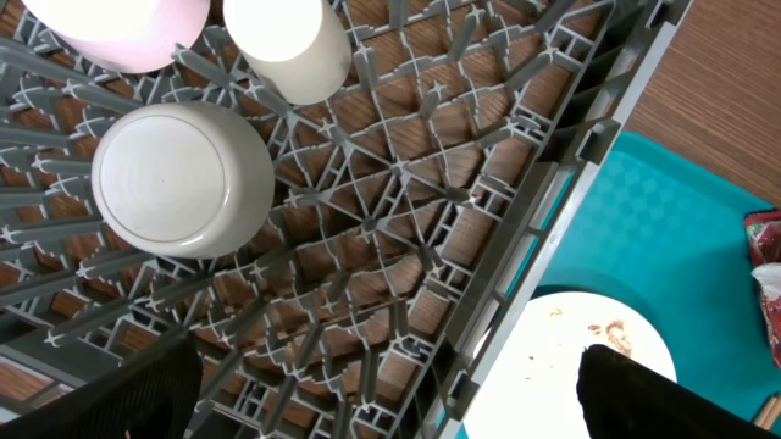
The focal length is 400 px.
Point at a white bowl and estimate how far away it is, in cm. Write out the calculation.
Location: (183, 166)
Edges: (183, 104), (183, 256)
Size in the image = 256 - 104 = 152 px
Physical size ≈ 9.9 cm
Depth = focal length · physical size / size in the image = 400 · 9.9 / 152 = 26.1 cm
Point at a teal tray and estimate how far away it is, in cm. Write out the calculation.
Location: (652, 251)
Edges: (661, 334), (740, 189)
Size in the image = √((740 - 661)² + (334 - 189)²) = 165 px
Physical size ≈ 14.3 cm
Depth = focal length · physical size / size in the image = 400 · 14.3 / 165 = 34.7 cm
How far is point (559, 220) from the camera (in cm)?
25.0
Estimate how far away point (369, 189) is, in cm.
34.0
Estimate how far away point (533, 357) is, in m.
0.35
